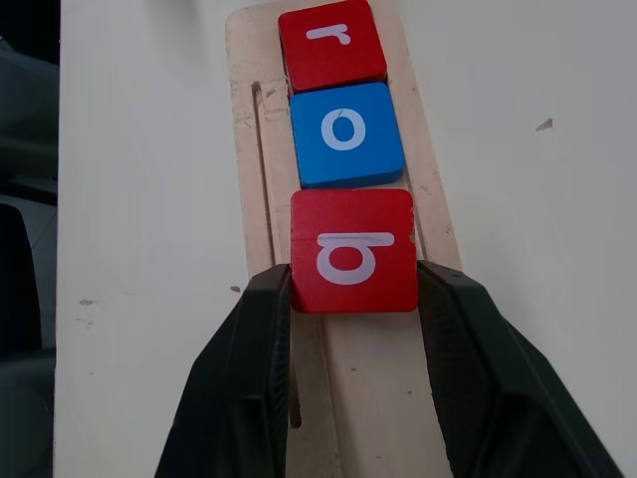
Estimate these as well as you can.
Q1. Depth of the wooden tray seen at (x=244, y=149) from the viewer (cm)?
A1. 13.0 cm or so.

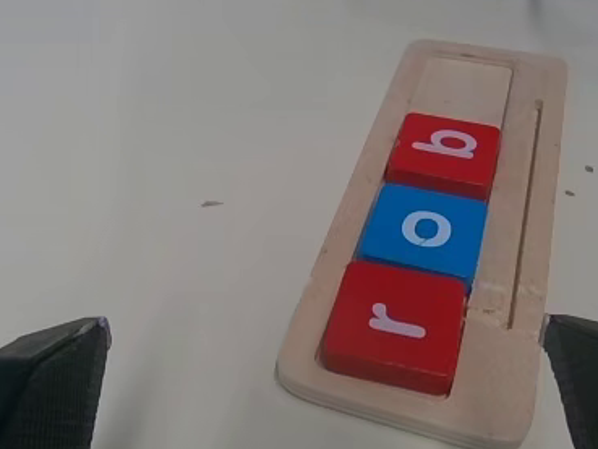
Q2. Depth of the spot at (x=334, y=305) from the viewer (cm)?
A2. 16.5 cm or so.

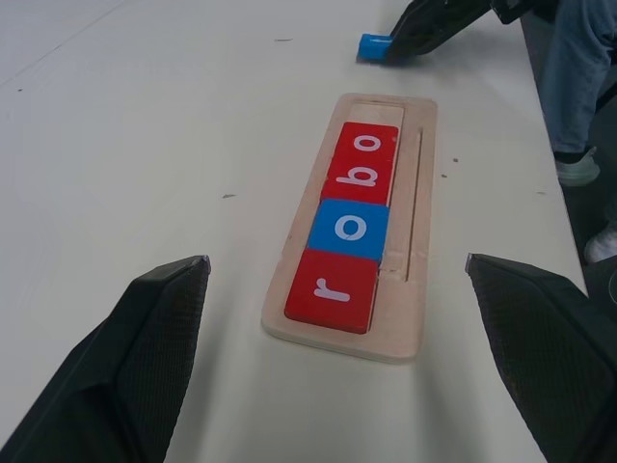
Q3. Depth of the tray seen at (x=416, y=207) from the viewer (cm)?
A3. 18.8 cm or so.

